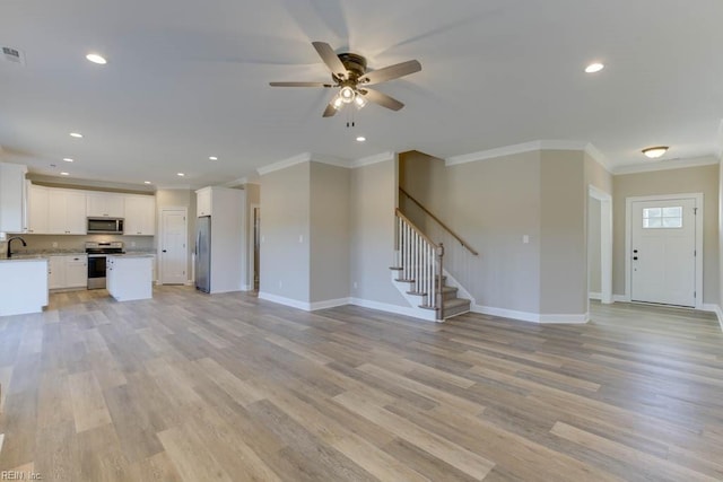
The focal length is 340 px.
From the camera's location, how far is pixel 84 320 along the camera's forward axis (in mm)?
5070

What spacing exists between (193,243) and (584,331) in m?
9.12

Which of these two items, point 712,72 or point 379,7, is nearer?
point 379,7

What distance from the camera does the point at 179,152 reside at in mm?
5672

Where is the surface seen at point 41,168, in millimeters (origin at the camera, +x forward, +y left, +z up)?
(6926, 6593, 1488)

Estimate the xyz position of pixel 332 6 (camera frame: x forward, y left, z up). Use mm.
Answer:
(2096, 179, 1464)

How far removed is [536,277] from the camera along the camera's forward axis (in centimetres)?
504

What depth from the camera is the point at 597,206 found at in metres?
6.96

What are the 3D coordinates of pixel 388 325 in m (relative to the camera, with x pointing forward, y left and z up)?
(4.81, -0.38, -1.21)

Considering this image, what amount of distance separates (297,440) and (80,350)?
123 inches

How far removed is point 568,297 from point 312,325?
378 cm

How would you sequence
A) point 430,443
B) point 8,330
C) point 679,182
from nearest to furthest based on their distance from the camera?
point 430,443 → point 8,330 → point 679,182

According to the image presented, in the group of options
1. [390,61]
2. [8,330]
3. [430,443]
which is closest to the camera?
[430,443]

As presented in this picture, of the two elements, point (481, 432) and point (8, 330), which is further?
point (8, 330)

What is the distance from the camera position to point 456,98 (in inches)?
135

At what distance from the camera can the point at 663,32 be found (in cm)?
231

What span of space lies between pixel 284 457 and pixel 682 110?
5089 millimetres

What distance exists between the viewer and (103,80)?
3.06m

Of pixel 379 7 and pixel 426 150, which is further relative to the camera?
pixel 426 150

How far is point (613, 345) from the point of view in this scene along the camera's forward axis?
154 inches

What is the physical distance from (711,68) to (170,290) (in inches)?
373

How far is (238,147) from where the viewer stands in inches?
209

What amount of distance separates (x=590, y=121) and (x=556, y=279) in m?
2.21
